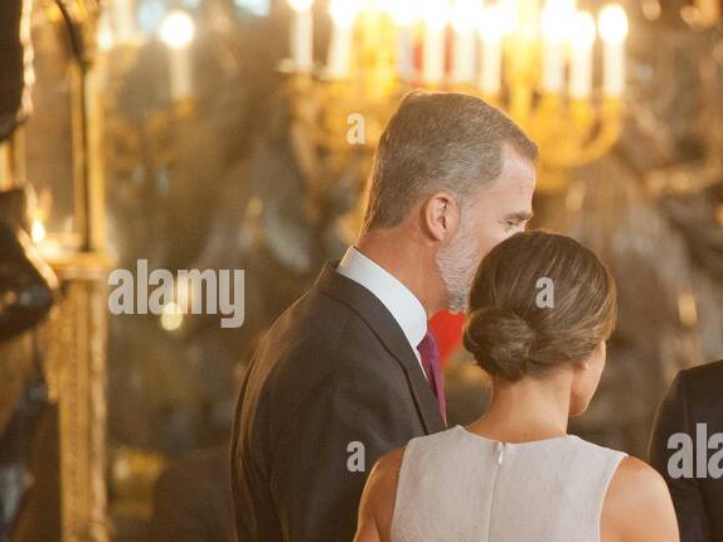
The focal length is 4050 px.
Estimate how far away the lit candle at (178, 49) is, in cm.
1268.0
